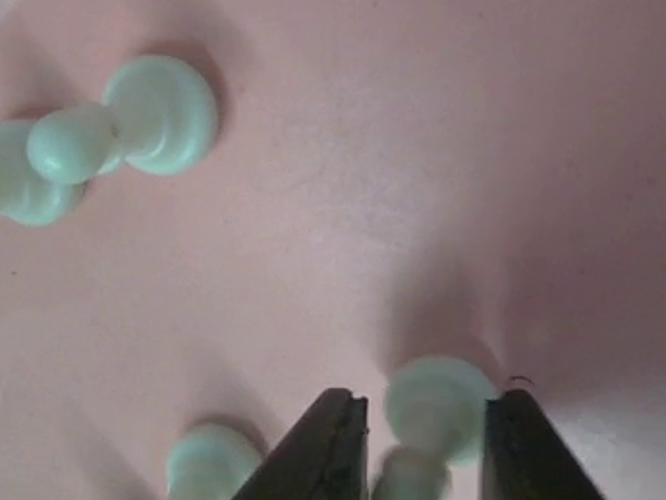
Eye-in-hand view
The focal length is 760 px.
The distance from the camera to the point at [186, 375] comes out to 12.3 centimetres.
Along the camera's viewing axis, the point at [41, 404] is 13.8 centimetres out.
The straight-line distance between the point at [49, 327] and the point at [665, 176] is 9.8 centimetres.
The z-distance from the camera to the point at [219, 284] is 11.3 centimetres.
